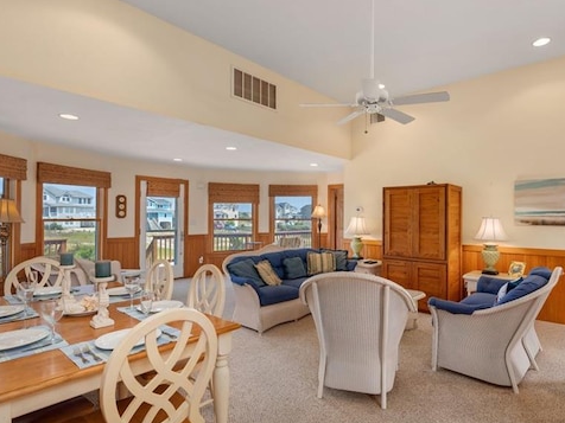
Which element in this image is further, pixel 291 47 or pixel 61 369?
pixel 291 47

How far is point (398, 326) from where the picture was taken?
238cm

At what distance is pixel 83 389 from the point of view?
148 cm

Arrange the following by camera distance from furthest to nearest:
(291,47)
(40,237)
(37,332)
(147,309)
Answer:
(40,237) > (291,47) > (147,309) > (37,332)

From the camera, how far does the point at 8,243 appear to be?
16.1 feet

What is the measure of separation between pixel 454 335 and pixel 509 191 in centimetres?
276

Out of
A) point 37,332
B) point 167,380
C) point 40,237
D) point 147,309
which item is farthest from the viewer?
point 40,237

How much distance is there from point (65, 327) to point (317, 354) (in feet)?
7.19

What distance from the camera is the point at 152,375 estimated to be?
7.36 ft

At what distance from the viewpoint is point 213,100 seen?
3.97 meters

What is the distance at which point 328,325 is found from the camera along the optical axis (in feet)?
8.12

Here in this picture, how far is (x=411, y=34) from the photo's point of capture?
11.7 feet

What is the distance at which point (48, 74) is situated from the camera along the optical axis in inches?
112

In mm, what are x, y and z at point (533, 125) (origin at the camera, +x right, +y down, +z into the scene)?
(3406, -1174, 4205)

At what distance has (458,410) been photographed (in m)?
2.28

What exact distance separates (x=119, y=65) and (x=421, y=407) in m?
3.89

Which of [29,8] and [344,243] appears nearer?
[29,8]

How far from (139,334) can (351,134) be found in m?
5.54

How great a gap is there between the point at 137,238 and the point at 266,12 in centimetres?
522

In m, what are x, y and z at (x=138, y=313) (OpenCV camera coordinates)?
(-0.92, 0.66, 2.21)

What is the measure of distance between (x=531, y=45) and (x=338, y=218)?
188 inches

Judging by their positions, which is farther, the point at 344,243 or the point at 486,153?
the point at 344,243

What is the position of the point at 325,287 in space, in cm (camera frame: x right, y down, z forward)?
(32, 55, 236)
